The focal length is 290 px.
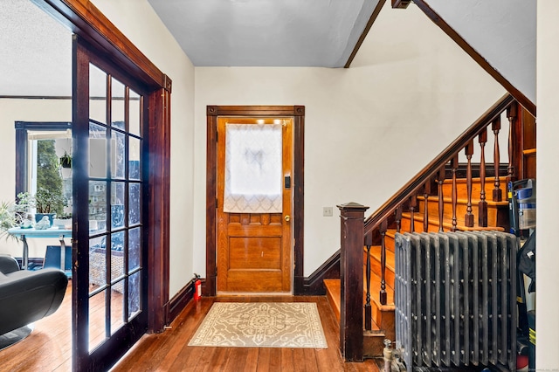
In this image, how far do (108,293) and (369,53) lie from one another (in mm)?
3470

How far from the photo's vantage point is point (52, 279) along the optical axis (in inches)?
87.4

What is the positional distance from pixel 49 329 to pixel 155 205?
4.76 ft

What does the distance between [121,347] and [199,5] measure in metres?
2.61

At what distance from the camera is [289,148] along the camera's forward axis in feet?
11.0

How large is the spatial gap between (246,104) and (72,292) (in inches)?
96.2

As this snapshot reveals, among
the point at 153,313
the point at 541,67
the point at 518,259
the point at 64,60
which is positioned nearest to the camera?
the point at 541,67

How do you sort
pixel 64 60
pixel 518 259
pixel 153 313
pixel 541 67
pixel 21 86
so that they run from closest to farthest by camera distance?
pixel 541 67, pixel 518 259, pixel 153 313, pixel 64 60, pixel 21 86

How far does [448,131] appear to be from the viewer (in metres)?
3.34

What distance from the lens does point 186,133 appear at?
304cm

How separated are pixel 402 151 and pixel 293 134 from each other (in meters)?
1.28

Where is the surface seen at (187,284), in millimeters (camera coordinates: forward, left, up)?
(3059, 989, -1054)

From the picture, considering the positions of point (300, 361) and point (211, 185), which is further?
point (211, 185)

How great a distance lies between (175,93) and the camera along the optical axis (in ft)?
8.92

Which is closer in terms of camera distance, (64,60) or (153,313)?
(153,313)

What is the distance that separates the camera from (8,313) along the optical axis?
1975mm

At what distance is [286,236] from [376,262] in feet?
3.43

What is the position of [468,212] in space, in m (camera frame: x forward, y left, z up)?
(2.15, -1.43, -0.20)

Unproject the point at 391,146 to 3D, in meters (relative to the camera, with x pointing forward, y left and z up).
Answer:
(3.33, -1.31, 0.46)

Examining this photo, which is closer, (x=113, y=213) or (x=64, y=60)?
(x=113, y=213)

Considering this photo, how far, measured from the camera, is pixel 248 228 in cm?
334

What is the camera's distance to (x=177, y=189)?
111 inches

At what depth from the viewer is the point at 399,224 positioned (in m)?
2.11
